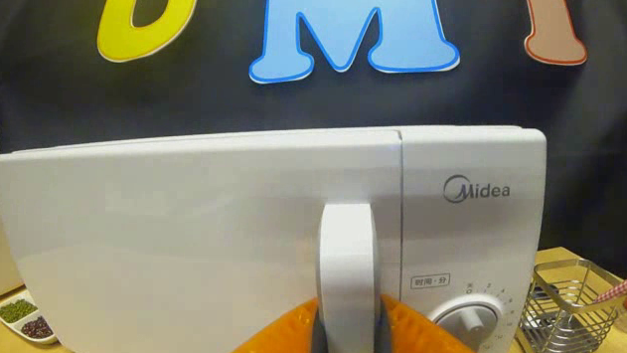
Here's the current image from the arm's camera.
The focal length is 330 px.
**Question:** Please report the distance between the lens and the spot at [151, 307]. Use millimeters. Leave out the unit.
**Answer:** 160

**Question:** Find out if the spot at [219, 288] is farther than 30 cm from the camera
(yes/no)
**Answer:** no

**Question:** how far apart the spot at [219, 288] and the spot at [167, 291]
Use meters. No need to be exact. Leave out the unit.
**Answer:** 0.03

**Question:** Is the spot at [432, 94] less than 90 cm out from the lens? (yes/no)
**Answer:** yes

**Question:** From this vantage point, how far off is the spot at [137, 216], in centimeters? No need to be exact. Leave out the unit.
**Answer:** 15

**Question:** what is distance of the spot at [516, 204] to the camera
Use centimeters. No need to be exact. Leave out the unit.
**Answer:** 13

